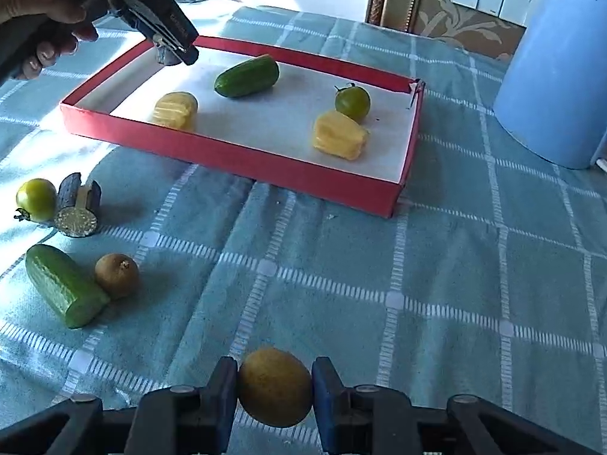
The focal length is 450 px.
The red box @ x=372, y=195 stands 0.031m high.
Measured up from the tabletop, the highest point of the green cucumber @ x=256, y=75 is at 0.035m.
